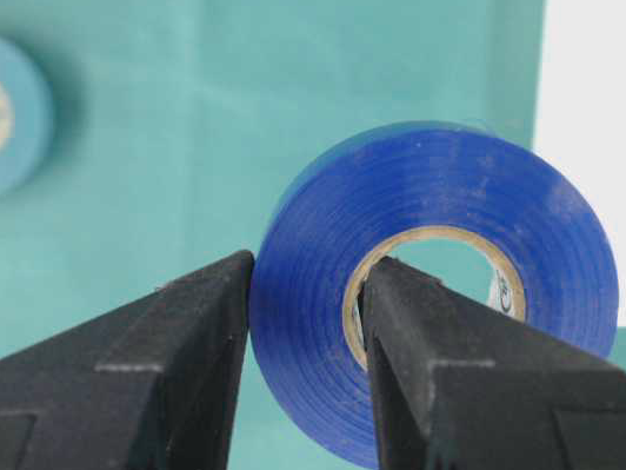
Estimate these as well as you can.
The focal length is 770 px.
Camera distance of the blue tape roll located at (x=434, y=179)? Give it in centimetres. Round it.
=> 15 centimetres
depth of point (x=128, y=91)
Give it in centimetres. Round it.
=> 32 centimetres
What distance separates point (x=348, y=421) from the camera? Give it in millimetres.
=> 155 millimetres
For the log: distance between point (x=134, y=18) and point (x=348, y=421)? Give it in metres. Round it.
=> 0.22 metres
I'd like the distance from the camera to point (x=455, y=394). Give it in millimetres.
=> 82 millimetres
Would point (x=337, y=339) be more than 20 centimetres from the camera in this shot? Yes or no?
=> no
